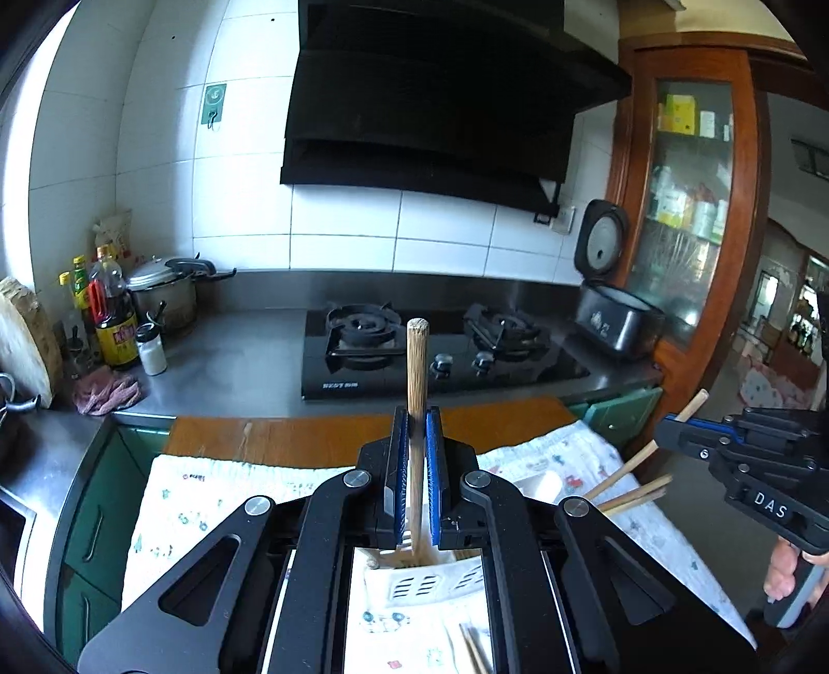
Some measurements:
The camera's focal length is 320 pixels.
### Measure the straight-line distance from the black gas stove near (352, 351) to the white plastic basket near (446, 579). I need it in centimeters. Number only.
57.9

